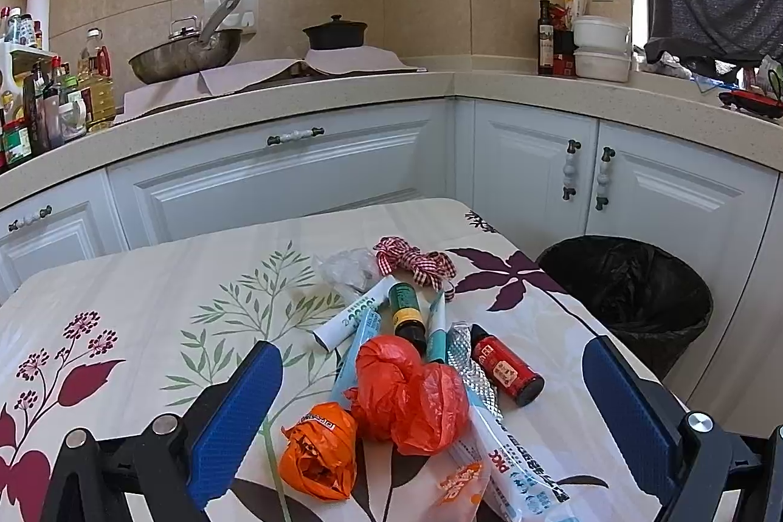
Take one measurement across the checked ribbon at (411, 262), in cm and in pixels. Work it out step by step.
Actual size ≈ 8.3 cm
Endpoints: (374, 253), (456, 273)
Apparent size = √((456 − 374)² + (273 − 253)²) = 84 px
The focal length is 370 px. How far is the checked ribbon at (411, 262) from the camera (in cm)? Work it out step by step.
Depth = focal length × actual size ÷ apparent size = 370 × 8.3 ÷ 84 = 36.6 cm
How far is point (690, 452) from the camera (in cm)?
5.6
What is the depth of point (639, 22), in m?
0.924
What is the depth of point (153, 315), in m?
0.295
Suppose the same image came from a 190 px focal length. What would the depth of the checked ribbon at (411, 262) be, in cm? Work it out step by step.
Depth = focal length × actual size ÷ apparent size = 190 × 8.3 ÷ 84 = 18.8 cm
